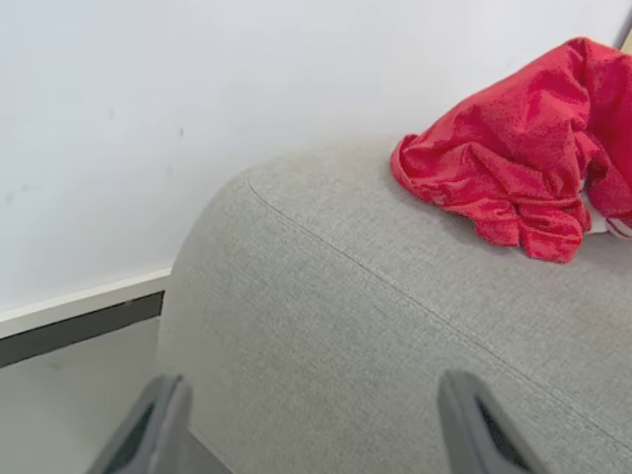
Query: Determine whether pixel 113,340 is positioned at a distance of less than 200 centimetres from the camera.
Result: Yes.
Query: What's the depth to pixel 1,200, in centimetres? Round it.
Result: Pixel 1,200 appears at a camera distance of 59 centimetres.
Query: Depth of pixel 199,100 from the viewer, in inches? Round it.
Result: The range from the camera to pixel 199,100 is 28 inches.
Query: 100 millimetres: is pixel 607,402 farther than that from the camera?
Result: Yes.
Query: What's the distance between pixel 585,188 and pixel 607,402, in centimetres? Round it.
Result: The direct distance between pixel 585,188 and pixel 607,402 works out to 17 centimetres.
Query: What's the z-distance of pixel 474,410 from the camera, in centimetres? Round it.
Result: In camera coordinates, pixel 474,410 has a depth of 9 centimetres.
